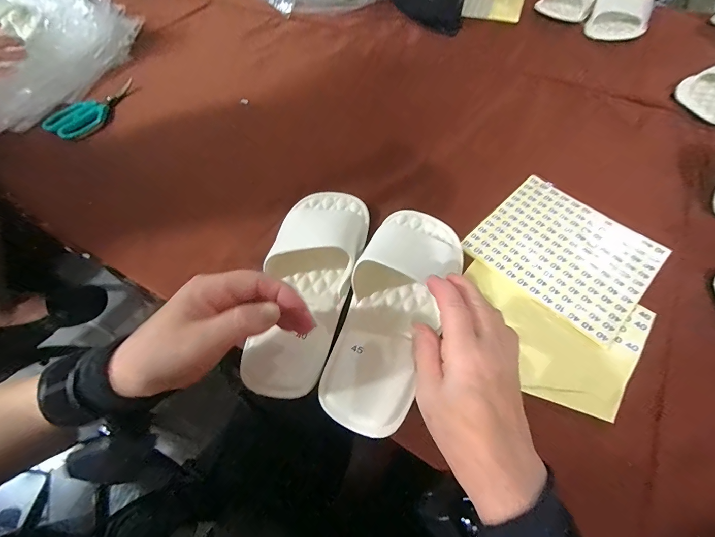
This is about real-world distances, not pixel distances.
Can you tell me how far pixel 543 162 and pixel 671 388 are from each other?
0.299 meters

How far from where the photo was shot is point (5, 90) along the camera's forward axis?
51.7 cm

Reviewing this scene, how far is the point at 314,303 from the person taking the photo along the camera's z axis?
0.329 metres

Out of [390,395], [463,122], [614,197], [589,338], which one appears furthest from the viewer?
[463,122]

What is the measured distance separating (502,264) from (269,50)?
0.591 meters

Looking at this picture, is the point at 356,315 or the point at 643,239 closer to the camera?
the point at 356,315

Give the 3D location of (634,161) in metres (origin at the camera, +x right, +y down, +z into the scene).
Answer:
(0.373, -0.143, 0.443)

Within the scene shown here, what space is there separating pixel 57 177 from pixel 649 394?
781mm

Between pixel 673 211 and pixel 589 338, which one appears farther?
pixel 673 211

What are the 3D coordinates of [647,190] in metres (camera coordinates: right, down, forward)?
(0.367, -0.098, 0.416)

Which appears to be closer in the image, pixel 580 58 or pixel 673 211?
pixel 673 211

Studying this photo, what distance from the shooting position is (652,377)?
291 millimetres

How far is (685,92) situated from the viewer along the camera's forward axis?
0.500 meters

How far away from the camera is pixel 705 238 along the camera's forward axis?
37.3 centimetres

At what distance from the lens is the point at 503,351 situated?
229 millimetres

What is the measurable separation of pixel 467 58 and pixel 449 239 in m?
0.427

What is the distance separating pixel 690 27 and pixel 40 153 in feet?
3.774

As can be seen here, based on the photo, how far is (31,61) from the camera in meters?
0.571

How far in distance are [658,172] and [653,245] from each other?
13.1cm

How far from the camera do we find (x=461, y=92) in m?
0.548

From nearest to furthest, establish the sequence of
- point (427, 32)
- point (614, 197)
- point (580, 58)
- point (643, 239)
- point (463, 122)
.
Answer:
point (643, 239), point (614, 197), point (463, 122), point (580, 58), point (427, 32)

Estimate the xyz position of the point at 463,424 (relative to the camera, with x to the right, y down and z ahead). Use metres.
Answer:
(0.066, 0.097, 0.205)

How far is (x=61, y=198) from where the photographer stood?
500 millimetres
